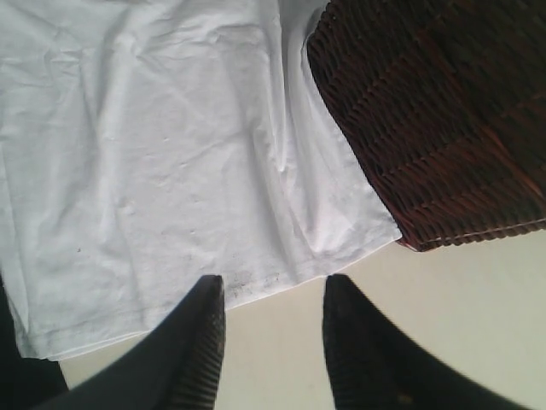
* **side shift to align with the cloth at (175, 151):** 10.1 cm to the left
